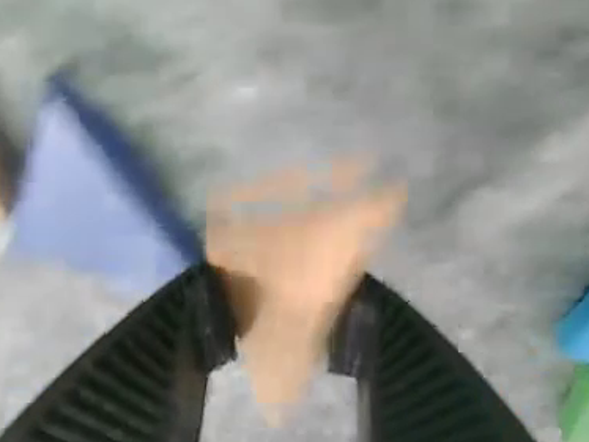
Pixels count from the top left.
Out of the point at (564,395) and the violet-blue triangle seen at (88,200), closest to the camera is the violet-blue triangle seen at (88,200).
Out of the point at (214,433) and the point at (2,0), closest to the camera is the point at (2,0).
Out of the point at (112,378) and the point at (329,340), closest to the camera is the point at (112,378).
